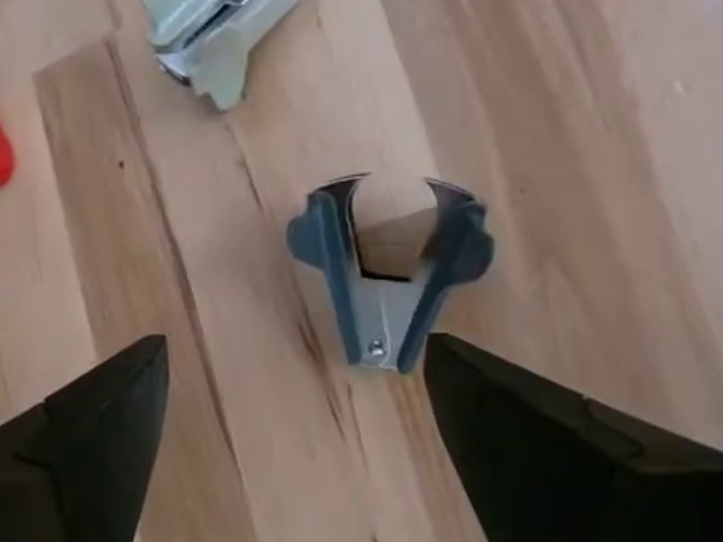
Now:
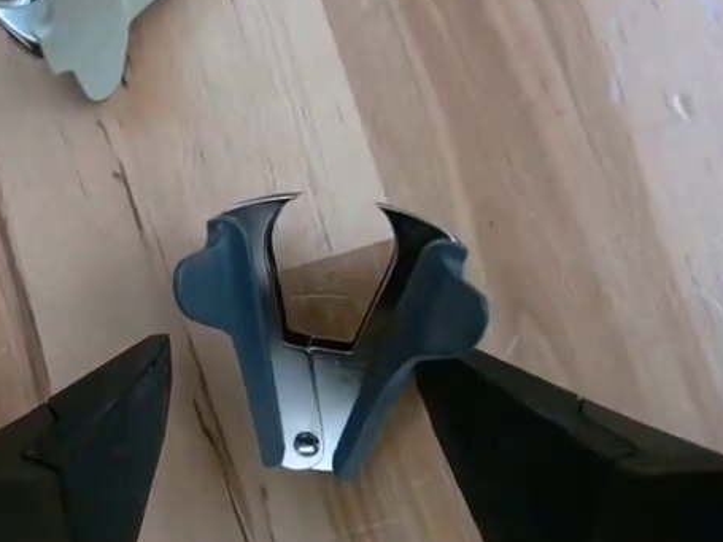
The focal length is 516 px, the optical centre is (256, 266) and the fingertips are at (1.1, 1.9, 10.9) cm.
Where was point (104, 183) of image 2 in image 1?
[231, 170]
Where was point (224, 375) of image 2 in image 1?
[320, 303]
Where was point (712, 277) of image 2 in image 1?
[703, 225]
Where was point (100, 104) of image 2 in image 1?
[227, 112]
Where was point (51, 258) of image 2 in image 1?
[196, 225]
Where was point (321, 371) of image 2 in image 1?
[385, 297]
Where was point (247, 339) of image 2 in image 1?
[335, 276]
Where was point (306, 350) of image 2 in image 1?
[377, 282]
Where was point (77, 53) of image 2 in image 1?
[211, 79]
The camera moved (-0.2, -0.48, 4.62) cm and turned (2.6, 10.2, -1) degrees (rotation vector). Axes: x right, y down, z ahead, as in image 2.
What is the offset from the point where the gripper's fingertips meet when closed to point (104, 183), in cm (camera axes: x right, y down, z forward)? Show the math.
Same point in image 1: (231, 170)
Lens distortion: small
Corrected for the turn = (231, 170) rotated by (-2.6, -10.2, 1) degrees = (139, 191)
Shift in x = 139 - 104 = 35 px
Pixels from centre = 139 - 256 = -117 px
Depth = (focal length · move right - pixels from centre · move ahead) / shift = (516 · (-0.2) - (-117) · 4.62) / 35 = (-103.2 - (-540.54)) / 35 = 437.34 / 35 = 12.5 cm
Right of the camera = (x - centre x) · depth / focal length = (104 - 256) · 12.5 / 516 = -3.7 cm
Down from the camera = (y - centre y) · depth / focal length = (183 - 266) · 12.5 / 516 = -2.0 cm
From the fingertips = (right, down, depth) - fingertips = (-3.7, -2.0, 12.5) - (1.1, 1.9, 10.9) = (-4.8, -3.9, 1.6) cm
If I closed now, would that point be between the fingertips? no
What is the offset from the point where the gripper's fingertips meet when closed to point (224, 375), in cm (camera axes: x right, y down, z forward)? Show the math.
Same point in image 1: (320, 303)
Lens distortion: small
Corrected for the turn = (320, 303) rotated by (-2.6, -10.2, 1) degrees = (227, 327)
Shift in y = 327 - 375 = -48 px
Pixels from centre = 327 - 266 = 61 px
Depth = (focal length · move down - pixels from centre · move ahead) / shift = (516 · (-0.48) - 61 · 4.62) / (-48) = (-247.68 - 281.82) / (-48) = -529.5 / (-48) = 11.0 cm
Right of the camera = (x - centre x) · depth / focal length = (224 - 256) · 11.0 / 516 = -0.7 cm
Down from the camera = (y - centre y) · depth / focal length = (375 - 266) · 11.0 / 516 = 2.3 cm
From the fingertips = (right, down, depth) - fingertips = (-0.7, 2.3, 11.0) - (1.1, 1.9, 10.9) = (-1.8, 0.4, 0.1) cm
If I closed now, would that point be between the fingertips? yes
